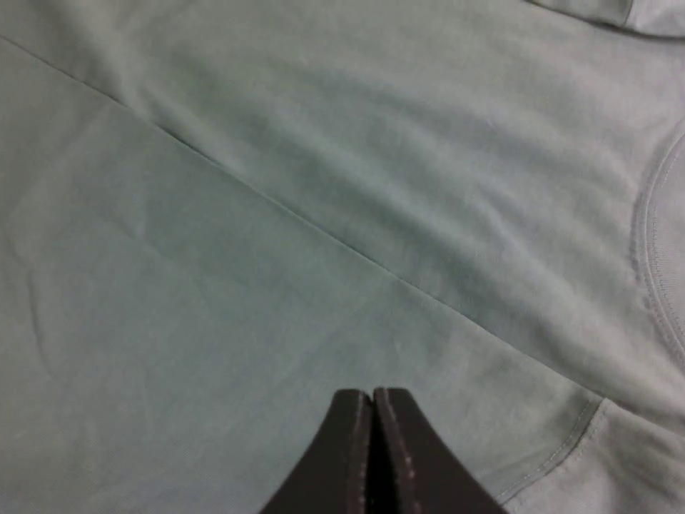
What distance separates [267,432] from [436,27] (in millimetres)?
213

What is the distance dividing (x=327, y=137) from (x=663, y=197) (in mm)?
155

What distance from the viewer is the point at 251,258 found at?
10.95 inches

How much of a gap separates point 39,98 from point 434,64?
18.9cm

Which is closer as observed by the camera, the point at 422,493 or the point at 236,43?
the point at 422,493

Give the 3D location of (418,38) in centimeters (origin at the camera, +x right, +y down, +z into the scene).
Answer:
(3.8, -10.9, 32.5)

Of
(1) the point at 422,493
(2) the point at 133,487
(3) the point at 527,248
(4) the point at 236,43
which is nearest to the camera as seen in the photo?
(1) the point at 422,493

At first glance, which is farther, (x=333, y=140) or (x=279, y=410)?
(x=333, y=140)

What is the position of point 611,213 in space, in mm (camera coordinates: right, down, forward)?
(120, -19, 288)

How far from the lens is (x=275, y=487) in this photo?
241mm

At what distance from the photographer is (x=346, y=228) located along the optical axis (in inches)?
11.19

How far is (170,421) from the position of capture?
251 millimetres

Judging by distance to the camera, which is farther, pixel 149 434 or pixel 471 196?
pixel 471 196

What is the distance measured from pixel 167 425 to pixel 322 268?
0.088m

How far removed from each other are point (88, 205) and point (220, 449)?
0.404 feet

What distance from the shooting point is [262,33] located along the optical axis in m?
0.324

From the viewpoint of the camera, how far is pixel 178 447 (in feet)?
0.809

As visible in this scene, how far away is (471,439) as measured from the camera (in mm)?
249

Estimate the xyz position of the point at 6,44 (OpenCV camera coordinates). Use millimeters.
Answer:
(-164, -104, 322)

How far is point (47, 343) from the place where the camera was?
262 mm

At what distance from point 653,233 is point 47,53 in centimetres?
29.5

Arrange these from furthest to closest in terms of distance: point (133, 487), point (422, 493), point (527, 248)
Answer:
1. point (527, 248)
2. point (133, 487)
3. point (422, 493)

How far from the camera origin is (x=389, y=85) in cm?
31.3
